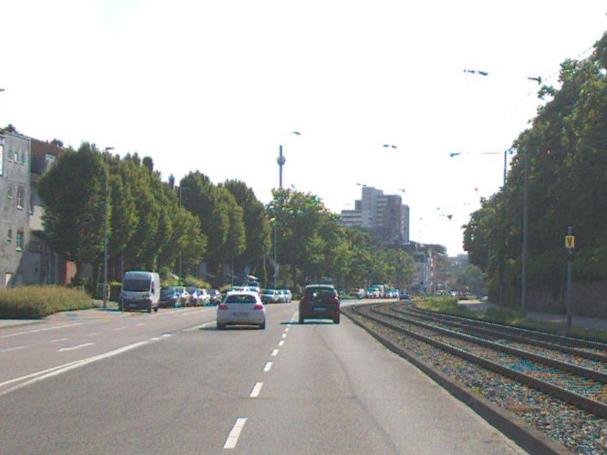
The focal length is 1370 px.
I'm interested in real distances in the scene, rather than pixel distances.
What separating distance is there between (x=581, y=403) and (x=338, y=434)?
17.9 feet

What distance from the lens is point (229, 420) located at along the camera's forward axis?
51.9ft

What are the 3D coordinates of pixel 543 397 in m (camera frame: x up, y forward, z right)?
(-2.36, 19.56, 3.48)

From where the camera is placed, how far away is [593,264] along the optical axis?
6634 cm

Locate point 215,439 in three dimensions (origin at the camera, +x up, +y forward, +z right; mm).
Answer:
(-2051, 13885, -892)

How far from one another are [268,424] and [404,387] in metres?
5.95

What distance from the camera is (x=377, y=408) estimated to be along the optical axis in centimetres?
1759

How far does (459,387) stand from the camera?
20.5 m

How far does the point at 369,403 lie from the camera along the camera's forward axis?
18.2 m

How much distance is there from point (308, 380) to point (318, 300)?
36.7 m

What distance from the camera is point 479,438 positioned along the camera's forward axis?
46.4ft

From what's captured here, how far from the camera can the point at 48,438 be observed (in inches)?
553

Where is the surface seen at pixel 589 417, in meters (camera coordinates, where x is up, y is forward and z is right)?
(-2.25, 16.77, 3.56)

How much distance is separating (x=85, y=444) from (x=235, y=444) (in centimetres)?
149

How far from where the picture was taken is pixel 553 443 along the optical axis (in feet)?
41.7

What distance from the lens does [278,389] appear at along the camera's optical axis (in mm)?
20717
